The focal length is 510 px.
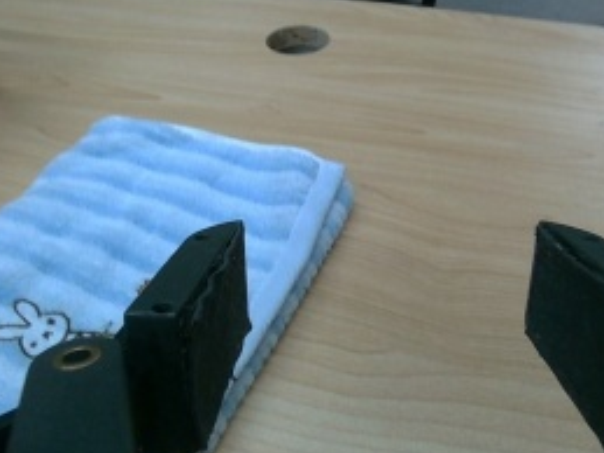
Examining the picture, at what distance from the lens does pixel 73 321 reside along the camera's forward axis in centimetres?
20.7

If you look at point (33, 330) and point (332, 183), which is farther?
point (332, 183)

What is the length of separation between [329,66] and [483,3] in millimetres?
1688

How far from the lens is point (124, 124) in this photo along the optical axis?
285mm

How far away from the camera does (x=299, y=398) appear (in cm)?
18.9

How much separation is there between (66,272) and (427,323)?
0.15m

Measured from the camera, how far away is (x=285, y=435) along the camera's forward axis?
0.591ft

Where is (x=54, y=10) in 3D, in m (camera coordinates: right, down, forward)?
(-0.213, -0.187, 0.455)

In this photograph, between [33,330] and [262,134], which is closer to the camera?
[33,330]

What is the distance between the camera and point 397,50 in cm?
37.4

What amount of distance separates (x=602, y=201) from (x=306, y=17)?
0.28m

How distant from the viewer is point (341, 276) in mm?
229

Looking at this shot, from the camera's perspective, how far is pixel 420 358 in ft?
0.64

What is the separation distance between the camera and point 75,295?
214mm

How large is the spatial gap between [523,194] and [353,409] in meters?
0.15

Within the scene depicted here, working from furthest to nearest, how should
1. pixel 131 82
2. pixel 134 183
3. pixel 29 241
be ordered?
pixel 131 82, pixel 134 183, pixel 29 241

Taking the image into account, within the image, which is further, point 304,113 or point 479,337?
point 304,113

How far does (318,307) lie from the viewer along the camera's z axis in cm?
21.8

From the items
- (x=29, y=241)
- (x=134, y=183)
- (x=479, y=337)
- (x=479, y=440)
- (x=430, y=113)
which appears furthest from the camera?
(x=430, y=113)

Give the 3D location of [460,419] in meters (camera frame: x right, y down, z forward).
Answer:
(0.057, 0.069, 0.178)

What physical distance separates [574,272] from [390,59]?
0.32 m

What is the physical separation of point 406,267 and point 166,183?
0.12m

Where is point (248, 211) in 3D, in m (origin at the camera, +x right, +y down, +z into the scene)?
(-0.025, -0.007, 0.244)
